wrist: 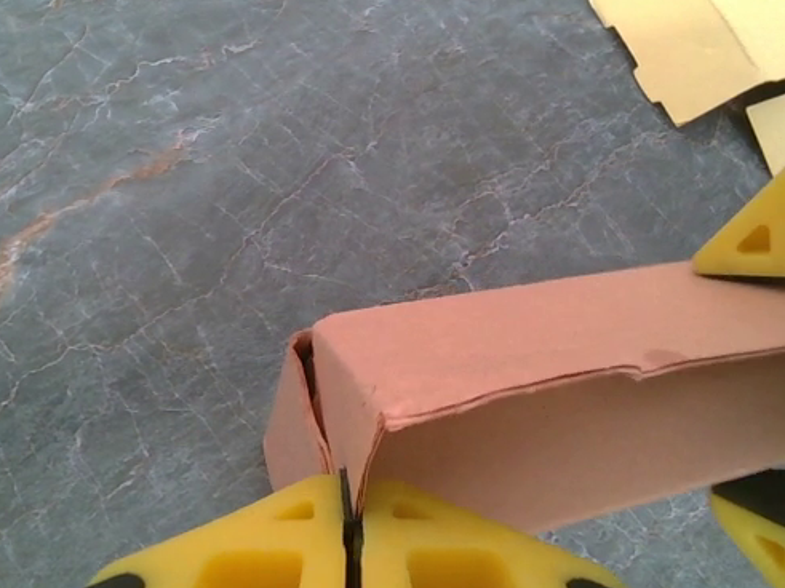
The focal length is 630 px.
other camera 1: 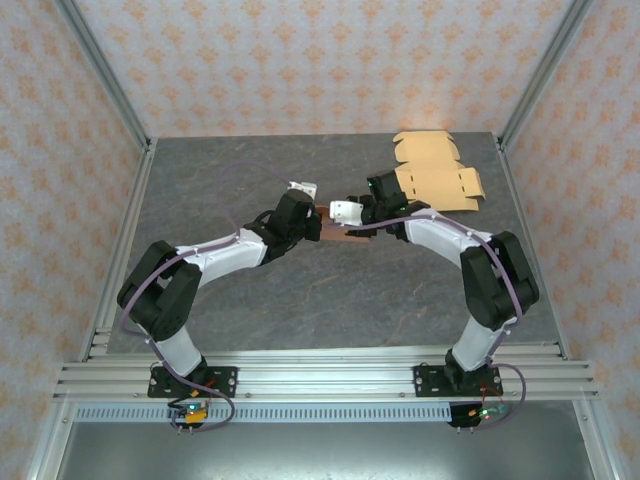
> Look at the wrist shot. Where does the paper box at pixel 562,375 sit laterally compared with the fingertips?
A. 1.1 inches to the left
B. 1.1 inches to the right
B
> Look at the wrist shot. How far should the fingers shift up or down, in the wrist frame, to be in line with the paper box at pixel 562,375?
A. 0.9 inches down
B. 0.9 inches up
B
